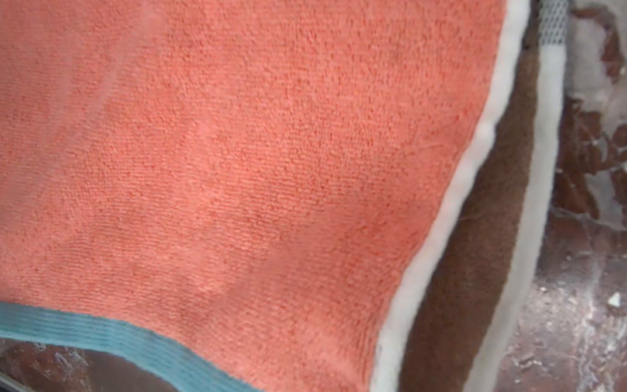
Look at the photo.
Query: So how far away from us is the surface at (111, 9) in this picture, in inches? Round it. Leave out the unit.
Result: 6
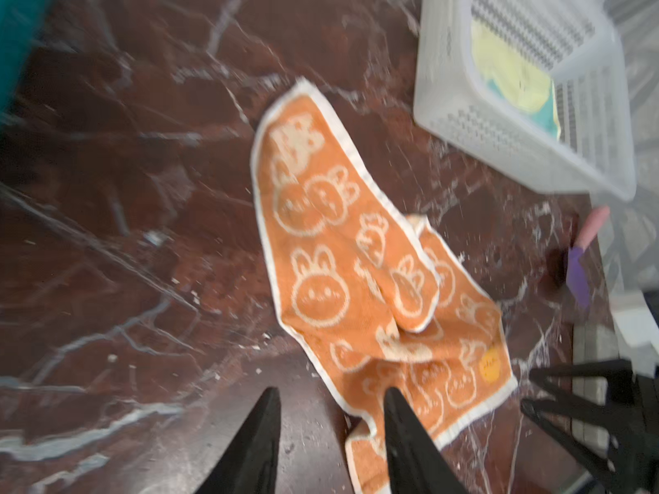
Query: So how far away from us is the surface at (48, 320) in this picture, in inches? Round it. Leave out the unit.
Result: 7
